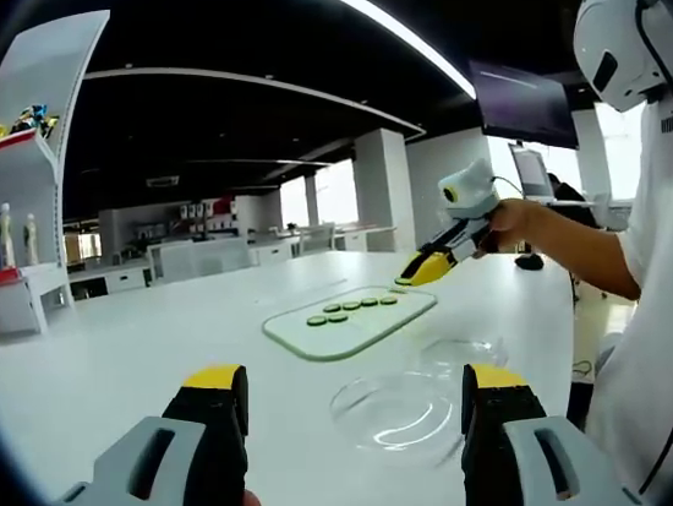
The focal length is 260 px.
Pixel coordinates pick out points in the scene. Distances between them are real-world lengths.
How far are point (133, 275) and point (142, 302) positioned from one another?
5.326 ft

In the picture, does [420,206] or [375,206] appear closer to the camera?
[375,206]

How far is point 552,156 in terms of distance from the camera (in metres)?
2.926

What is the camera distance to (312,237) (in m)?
2.979

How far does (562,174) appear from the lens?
287.2cm

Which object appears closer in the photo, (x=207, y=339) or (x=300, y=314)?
(x=207, y=339)

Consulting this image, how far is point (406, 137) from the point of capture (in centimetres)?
496.2

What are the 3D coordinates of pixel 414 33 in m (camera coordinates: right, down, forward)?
(0.657, -1.944, 1.608)

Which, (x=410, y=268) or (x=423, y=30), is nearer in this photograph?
(x=410, y=268)

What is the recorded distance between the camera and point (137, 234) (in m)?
5.110

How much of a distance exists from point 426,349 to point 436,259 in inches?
4.51

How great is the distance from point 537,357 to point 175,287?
1039 millimetres

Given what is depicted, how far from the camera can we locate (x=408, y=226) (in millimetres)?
4711

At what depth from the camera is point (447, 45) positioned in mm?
2003

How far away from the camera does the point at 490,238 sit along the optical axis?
0.345m

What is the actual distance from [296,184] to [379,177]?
2.234 metres

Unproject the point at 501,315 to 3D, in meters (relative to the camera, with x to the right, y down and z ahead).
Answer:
(0.246, 0.098, 0.327)
